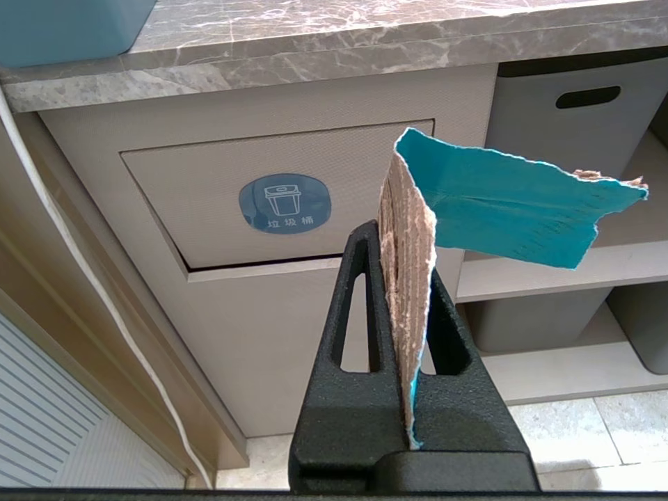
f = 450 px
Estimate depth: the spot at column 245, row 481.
96.7 cm.

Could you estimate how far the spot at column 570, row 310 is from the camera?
91.8 cm.

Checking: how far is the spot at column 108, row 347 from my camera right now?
59.4 cm.

